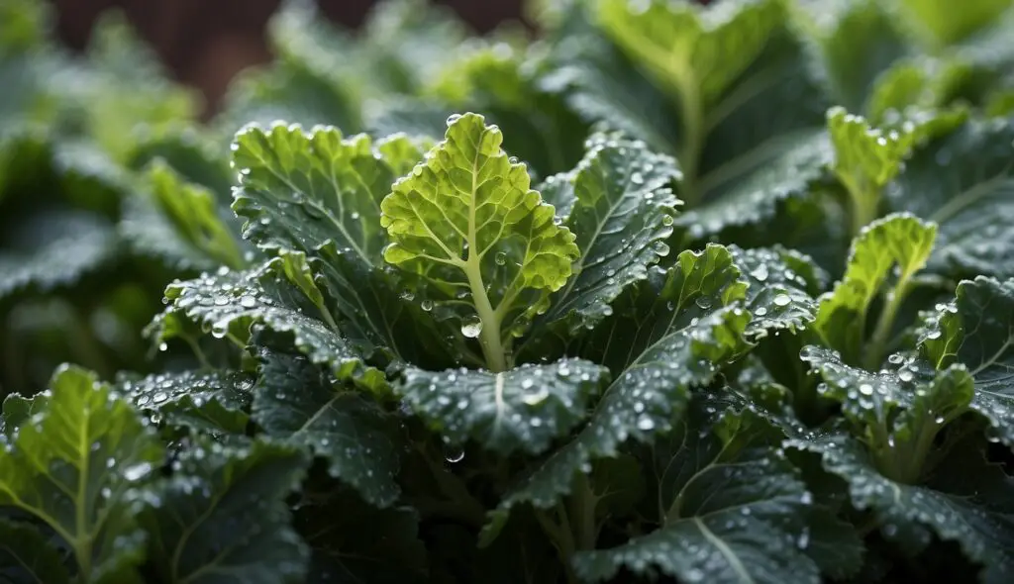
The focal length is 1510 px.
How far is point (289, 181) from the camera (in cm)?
58.1
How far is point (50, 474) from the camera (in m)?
0.52
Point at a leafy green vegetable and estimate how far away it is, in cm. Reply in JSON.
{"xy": [479, 236], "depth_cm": 55.6}
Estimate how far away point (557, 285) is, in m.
0.56
